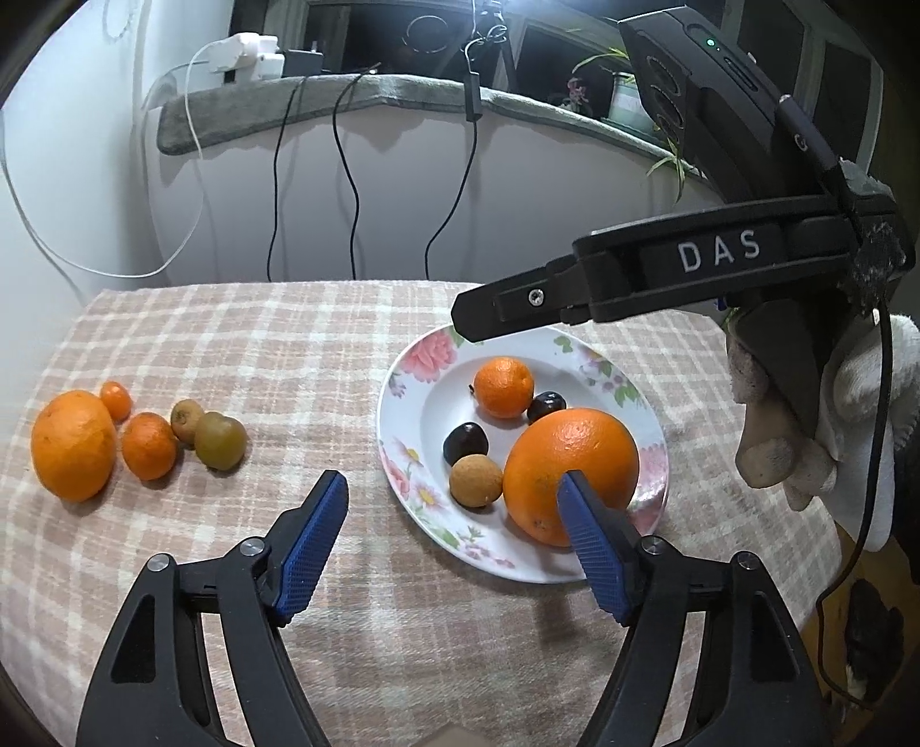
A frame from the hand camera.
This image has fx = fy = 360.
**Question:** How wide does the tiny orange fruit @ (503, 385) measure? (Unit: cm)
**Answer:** 3.7 centimeters

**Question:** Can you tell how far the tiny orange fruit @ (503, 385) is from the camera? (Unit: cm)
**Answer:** 20.7 centimeters

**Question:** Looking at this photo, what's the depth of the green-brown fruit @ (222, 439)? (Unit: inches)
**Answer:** 6.4 inches

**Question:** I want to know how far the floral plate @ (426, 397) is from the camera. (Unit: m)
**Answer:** 0.209 meters

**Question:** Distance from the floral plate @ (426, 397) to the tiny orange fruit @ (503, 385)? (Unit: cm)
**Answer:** 4.6 centimeters

